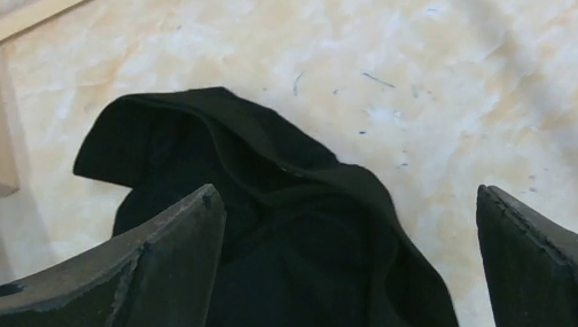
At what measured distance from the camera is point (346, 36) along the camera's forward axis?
343 millimetres

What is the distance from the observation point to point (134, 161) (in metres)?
0.315

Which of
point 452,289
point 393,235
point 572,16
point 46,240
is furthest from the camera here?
point 46,240

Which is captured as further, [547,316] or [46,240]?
[46,240]

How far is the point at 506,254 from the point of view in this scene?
0.115 meters

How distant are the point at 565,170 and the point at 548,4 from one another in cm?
12.0

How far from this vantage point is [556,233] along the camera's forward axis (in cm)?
10.0

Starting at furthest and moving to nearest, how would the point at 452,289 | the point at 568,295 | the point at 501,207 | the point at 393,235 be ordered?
the point at 452,289, the point at 393,235, the point at 501,207, the point at 568,295

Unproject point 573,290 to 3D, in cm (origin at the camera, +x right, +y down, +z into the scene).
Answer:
(4.8, 2.2, 7.9)

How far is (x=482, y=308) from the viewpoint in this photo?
265 millimetres

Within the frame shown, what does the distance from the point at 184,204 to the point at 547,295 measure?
0.087 m

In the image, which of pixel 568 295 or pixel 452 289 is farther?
pixel 452 289

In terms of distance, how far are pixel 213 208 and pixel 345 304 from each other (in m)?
0.146

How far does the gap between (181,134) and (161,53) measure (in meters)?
0.092

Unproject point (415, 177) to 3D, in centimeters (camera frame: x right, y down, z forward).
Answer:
(7.8, 0.8, 29.8)

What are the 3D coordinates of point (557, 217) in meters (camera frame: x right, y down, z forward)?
(0.154, 0.031, 0.270)

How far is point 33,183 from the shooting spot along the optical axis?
1.191 ft

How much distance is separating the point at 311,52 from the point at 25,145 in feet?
0.702

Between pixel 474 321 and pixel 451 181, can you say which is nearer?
pixel 474 321

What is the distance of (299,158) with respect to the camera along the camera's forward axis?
28.4 centimetres

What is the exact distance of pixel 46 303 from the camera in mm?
71

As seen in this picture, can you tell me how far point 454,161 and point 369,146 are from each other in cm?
5.4

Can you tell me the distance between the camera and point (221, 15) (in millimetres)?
374
